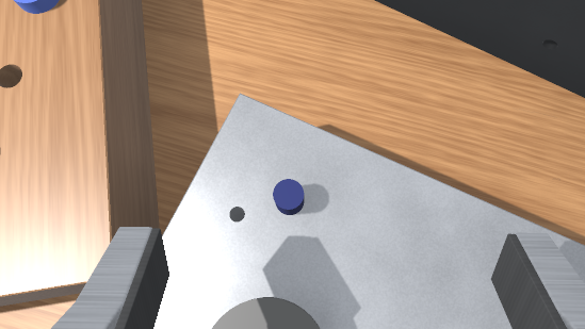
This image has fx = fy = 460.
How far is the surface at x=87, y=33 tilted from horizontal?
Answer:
0°
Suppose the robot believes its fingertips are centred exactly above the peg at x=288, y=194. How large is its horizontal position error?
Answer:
2.5 centimetres
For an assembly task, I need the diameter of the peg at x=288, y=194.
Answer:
1.1 centimetres
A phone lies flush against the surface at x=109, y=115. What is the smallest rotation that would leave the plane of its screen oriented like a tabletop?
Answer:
88°
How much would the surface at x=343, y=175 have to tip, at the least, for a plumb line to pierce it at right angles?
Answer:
0°
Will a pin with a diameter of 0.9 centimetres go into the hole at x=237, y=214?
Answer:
No
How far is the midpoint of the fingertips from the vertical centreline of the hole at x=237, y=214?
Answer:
3.6 centimetres
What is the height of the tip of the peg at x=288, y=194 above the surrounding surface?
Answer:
1.4 centimetres
